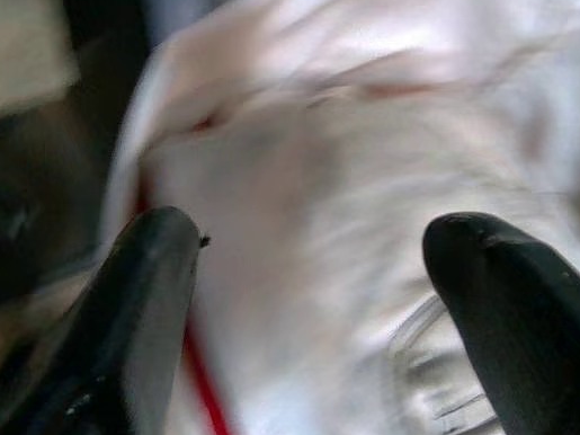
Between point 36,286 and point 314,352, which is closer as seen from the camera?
point 314,352

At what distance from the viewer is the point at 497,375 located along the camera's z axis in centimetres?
8.1

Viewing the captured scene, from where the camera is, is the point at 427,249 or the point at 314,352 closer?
the point at 427,249

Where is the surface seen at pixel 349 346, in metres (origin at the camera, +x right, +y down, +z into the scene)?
(0.023, 0.050, 0.184)

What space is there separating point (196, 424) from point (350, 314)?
0.078 meters

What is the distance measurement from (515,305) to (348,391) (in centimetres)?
11.9

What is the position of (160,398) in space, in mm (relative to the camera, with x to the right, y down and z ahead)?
(-21, 28, 73)

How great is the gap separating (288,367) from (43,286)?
2.943 feet

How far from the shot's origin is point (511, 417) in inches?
3.05

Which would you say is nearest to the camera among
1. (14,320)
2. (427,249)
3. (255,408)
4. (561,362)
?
(561,362)

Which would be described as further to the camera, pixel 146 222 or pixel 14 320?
pixel 14 320

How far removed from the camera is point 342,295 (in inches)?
7.55

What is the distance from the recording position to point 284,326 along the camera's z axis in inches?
7.45

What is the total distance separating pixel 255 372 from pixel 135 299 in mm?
130

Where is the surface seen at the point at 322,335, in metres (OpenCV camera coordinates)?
(0.012, 0.047, 0.186)

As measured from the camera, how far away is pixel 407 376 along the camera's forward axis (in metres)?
0.181

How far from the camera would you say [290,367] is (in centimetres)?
18.5

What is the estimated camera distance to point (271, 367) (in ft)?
0.611

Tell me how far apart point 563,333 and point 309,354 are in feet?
0.424

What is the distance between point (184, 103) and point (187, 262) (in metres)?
0.171

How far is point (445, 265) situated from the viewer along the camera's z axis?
0.100 meters

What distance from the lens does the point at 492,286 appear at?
0.080m

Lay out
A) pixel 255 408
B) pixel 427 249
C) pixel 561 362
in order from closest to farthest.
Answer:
pixel 561 362 → pixel 427 249 → pixel 255 408
